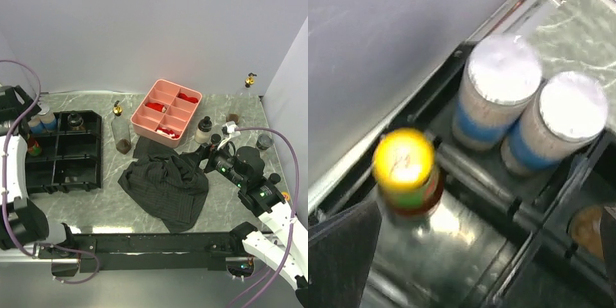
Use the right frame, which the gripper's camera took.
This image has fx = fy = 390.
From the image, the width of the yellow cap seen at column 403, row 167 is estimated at 4 cm.
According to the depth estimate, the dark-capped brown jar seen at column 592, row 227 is 38 cm from the camera.
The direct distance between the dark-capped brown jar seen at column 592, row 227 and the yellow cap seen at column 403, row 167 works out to 22 cm.
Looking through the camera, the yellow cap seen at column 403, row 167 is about 22 cm away.
